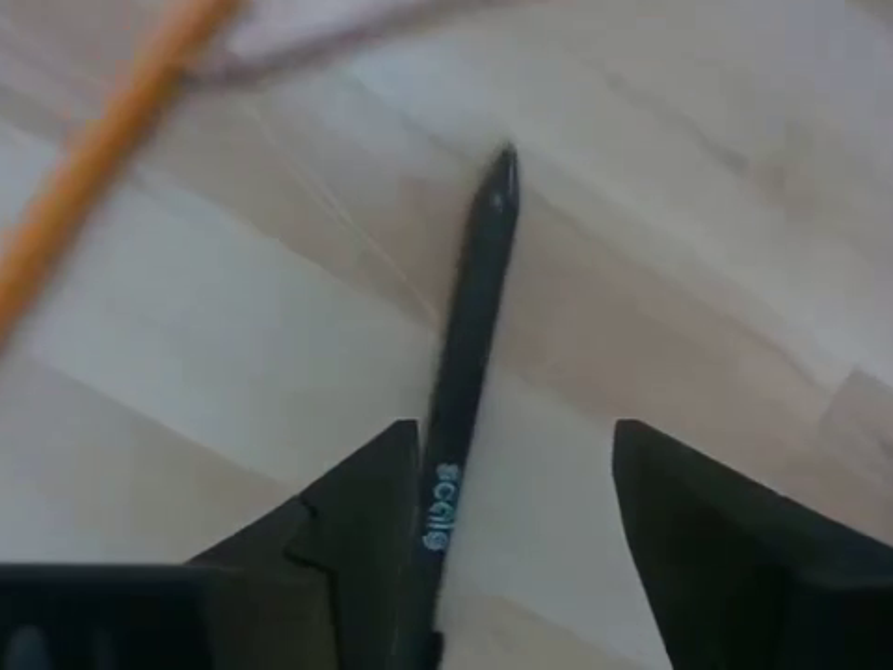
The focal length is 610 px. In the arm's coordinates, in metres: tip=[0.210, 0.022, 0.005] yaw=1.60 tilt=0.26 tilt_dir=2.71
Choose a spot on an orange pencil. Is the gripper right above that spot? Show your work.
Orange pencil: pixel (39, 231)
Where the gripper would land: (497, 413)
Error right in the picture: about -0.088 m
Error up in the picture: about 0.038 m
Picture right, in the arm's axes = (cos(yaw), sin(yaw)) = (cos(1.60), sin(1.60)) = (-0.029, 1.000)
Picture up, in the arm's axes = (-sin(yaw), cos(yaw)) = (-1.000, -0.029)
Move = error right * picture right + error up * picture up = -0.088 * (-0.029, 1.000) + 0.038 * (-1.000, -0.029) = (-0.035, -0.089) m
Goal = tip + move = (0.210, 0.022) + (-0.035, -0.089) = (0.175, -0.067) m
Distance to move = sqrt((-0.035)^2 + (-0.089)^2) = 0.096 m
Lined up (within 0.02 m)? 0.096 >= 0.02, so no
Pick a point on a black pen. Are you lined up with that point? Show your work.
Black pen: pixel (467, 354)
Where the gripper would land: (497, 413)
Error right in the picture: about -0.007 m
Error up in the picture: about 0.013 m
Picture right, in the arm's axes = (cos(yaw), sin(yaw)) = (cos(1.60), sin(1.60)) = (-0.029, 1.000)
Picture up, in the arm's axes = (-sin(yaw), cos(yaw)) = (-1.000, -0.029)
Move = error right * picture right + error up * picture up = -0.007 * (-0.029, 1.000) + 0.013 * (-1.000, -0.029) = (-0.013, -0.007) m
Goal = tip + move = (0.210, 0.022) + (-0.013, -0.007) = (0.197, 0.015) m
Distance to move = sqrt((-0.013)^2 + (-0.007)^2) = 0.015 m
Lined up (within 0.02 m)? 0.015 < 0.02, so yes
